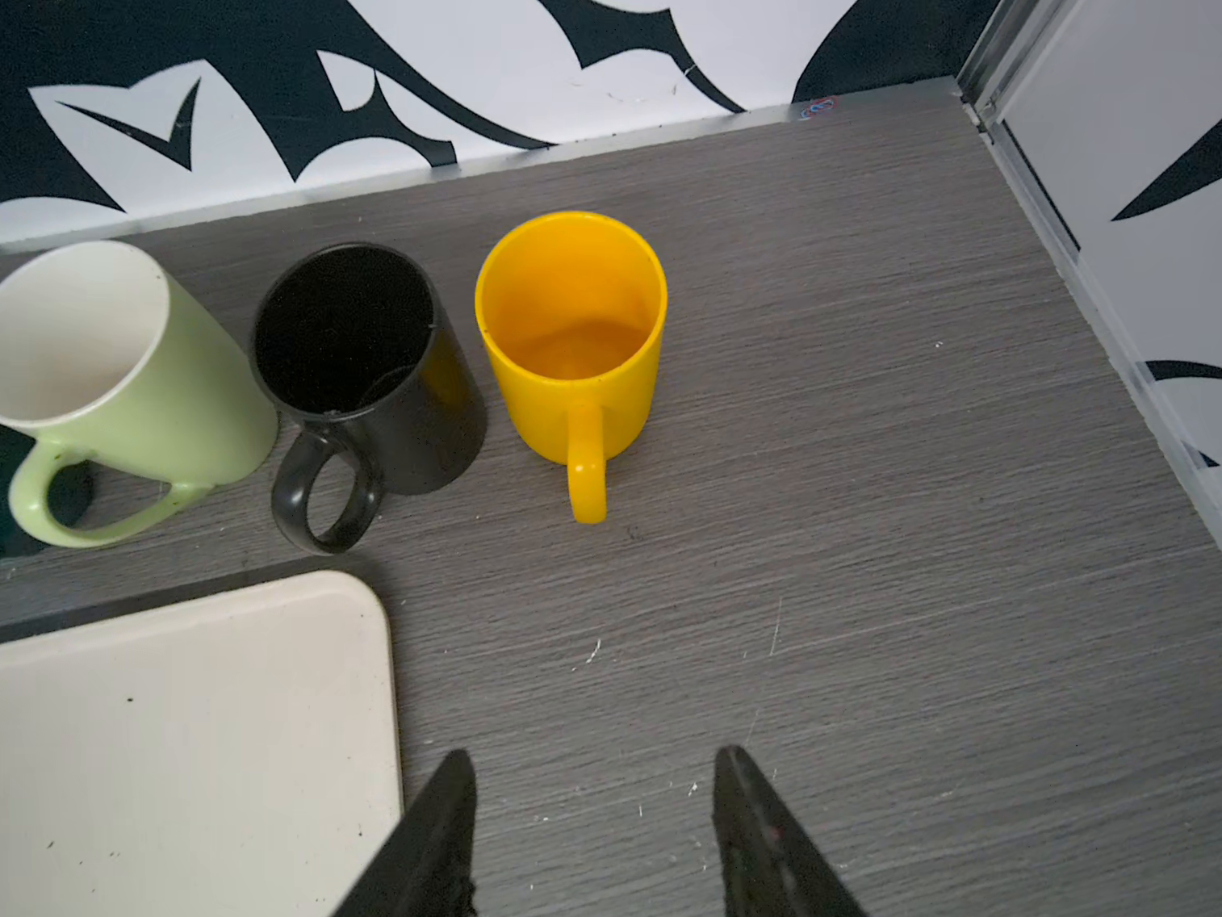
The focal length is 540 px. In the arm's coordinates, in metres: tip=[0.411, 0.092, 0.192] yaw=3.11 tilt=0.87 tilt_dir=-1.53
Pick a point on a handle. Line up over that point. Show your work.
Handle: pixel (315, 448)
Spot straight below the gripper: (619, 729)
Gap right in the picture ≈ -0.122 m
Gap up in the picture ≈ 0.103 m
Picture right, in the arm's axes = (cos(yaw), sin(yaw)) = (cos(3.11), sin(3.11)) = (-1.000, 0.032)
Picture up, in the arm's axes = (-sin(yaw), cos(yaw)) = (-0.032, -1.000)
Move = gap right · picture right + gap up · picture up = -0.122 · (-1.000, 0.032) + 0.103 · (-0.032, -1.000) = (0.119, -0.107) m
New position = tip + move = (0.411, 0.092) + (0.119, -0.107) = (0.530, -0.015) m
Length of the move = √(0.119² + (-0.107)²) = 0.160 m
Already lined up (within 0.02 m)? 0.160 ≥ 0.02, so no
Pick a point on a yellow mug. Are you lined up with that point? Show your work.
Yellow mug: pixel (573, 283)
Spot straight below the gripper: (619, 729)
Gap right in the picture ≈ -0.017 m
Gap up in the picture ≈ 0.192 m
Picture right, in the arm's axes = (cos(yaw), sin(yaw)) = (cos(3.11), sin(3.11)) = (-1.000, 0.032)
Picture up, in the arm's axes = (-sin(yaw), cos(yaw)) = (-0.032, -1.000)
Move = gap right · picture right + gap up · picture up = -0.017 · (-1.000, 0.032) + 0.192 · (-0.032, -1.000) = (0.011, -0.193) m
New position = tip + move = (0.411, 0.092) + (0.011, -0.193) = (0.422, -0.101) m
Length of the move = √(0.011² + (-0.193)²) = 0.193 m
Lined up (within 0.02 m)? 0.193 ≥ 0.02, so no
